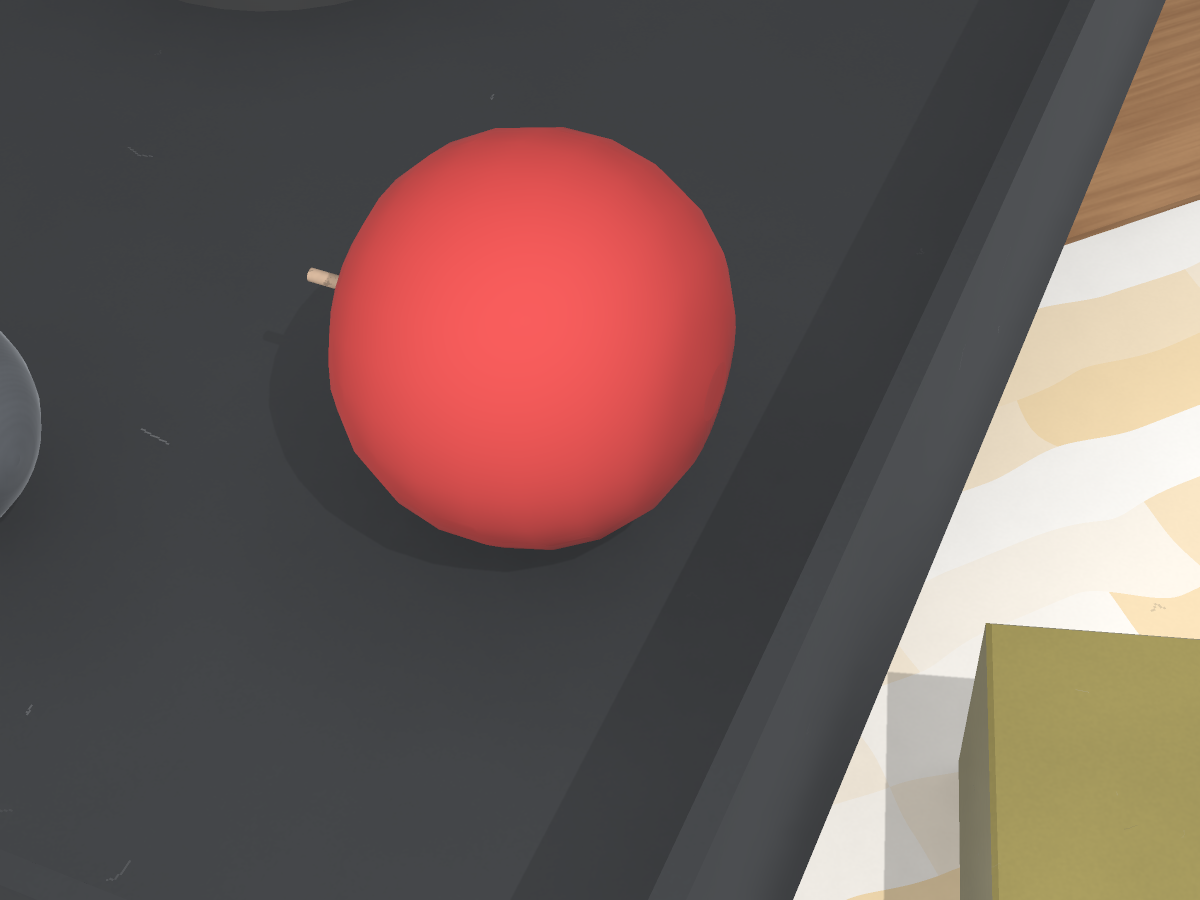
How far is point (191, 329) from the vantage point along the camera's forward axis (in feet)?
1.334

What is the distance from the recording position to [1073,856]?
283 millimetres

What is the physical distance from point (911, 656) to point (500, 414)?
8.8 cm

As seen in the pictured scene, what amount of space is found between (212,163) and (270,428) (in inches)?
3.24

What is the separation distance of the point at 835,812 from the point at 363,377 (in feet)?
0.341

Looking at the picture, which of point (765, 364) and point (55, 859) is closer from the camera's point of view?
point (55, 859)

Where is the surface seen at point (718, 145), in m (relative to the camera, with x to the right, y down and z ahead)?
(0.026, -0.066, 0.444)

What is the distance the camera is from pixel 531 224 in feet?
1.046

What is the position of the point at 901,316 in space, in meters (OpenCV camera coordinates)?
(0.060, -0.026, 0.406)

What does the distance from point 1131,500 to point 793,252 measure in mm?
87

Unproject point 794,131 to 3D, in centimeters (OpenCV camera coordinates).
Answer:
(4.2, -6.9, 44.7)

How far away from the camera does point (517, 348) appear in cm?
31.5

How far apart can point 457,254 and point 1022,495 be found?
4.87 inches

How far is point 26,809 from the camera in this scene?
0.330 meters

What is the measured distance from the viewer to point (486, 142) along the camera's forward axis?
1.097 ft

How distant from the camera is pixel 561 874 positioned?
1.051ft

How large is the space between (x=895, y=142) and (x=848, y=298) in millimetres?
52

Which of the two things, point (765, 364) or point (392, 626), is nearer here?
point (392, 626)

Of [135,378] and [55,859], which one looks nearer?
[55,859]

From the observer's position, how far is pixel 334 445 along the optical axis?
384 millimetres

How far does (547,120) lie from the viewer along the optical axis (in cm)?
45.1

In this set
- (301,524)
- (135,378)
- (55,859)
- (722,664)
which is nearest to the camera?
(55,859)

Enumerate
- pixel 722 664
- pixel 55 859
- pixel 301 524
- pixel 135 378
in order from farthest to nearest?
pixel 135 378, pixel 301 524, pixel 722 664, pixel 55 859
